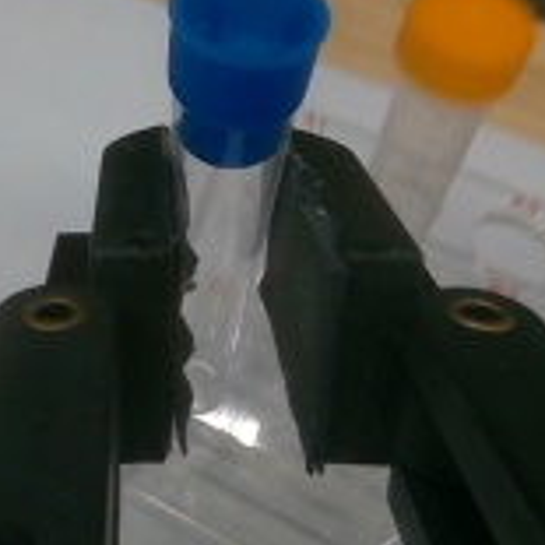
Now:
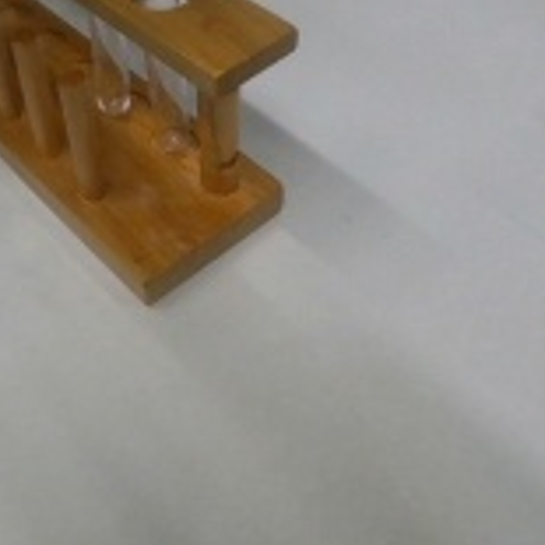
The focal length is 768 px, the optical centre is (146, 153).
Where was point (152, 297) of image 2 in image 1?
out of view
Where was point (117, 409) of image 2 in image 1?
out of view
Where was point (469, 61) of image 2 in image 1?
out of view
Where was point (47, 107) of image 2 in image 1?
out of view
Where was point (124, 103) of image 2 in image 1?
out of view
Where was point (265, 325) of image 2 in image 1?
out of view
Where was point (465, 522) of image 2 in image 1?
out of view
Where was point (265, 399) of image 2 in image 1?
out of view
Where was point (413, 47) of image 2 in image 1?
out of view
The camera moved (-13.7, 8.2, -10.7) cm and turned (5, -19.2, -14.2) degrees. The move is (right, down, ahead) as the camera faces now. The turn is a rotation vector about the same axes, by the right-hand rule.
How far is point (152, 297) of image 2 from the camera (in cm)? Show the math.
Same point in image 1: out of view, so can't triangulate
Estimated depth ≈ 26.6 cm
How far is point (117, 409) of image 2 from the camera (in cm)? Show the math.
Same point in image 1: out of view, so can't triangulate
Estimated depth ≈ 24.2 cm
